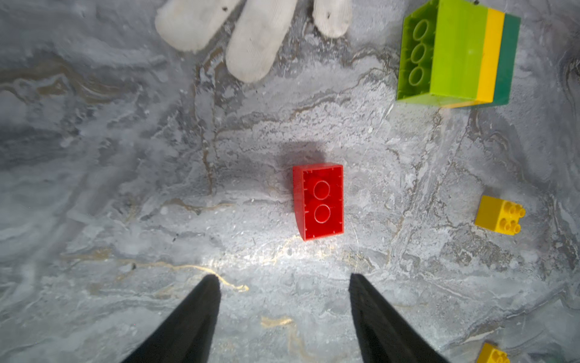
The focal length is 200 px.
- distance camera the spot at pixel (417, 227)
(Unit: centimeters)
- ~19.9 centimetres.
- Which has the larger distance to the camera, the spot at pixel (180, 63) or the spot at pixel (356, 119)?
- The spot at pixel (356, 119).
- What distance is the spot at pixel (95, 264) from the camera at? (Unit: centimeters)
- ~12.8 centimetres.
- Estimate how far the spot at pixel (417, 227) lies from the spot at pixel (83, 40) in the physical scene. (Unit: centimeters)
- ~28.5 centimetres.
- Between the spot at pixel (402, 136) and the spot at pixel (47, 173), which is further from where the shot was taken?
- The spot at pixel (402, 136).
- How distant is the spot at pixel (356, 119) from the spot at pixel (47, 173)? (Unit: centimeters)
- ~20.7 centimetres.
